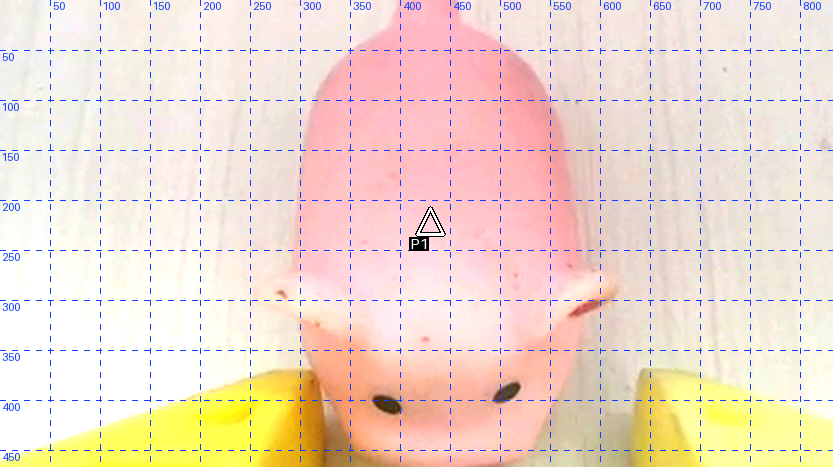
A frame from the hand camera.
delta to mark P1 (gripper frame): left by 0.00 m, up by 0.03 m, back by 0.00 m
